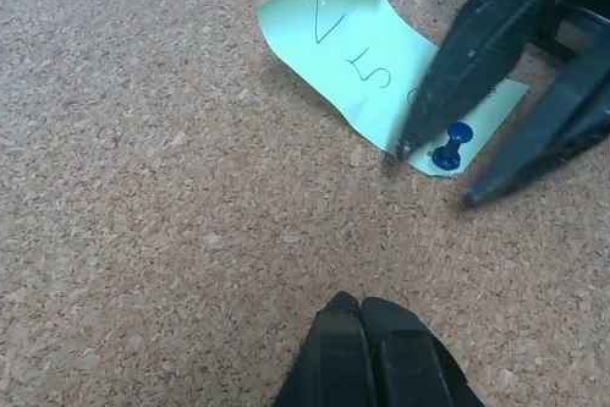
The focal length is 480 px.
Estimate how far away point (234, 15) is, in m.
0.165
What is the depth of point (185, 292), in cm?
10.8
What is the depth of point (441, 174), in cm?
13.0
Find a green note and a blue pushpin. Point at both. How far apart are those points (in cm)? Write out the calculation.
Green note: pixel (333, 28), depth ≈ 14.7 cm
Blue pushpin: pixel (446, 159), depth ≈ 13.1 cm
Gap across the image ≈ 5.4 cm
Depth gap = 14.7 - 13.1 = 1.6 cm
Distance = √(gap across the image² + depth gap²) = √(5.4² + 1.6²) = 5.6 cm
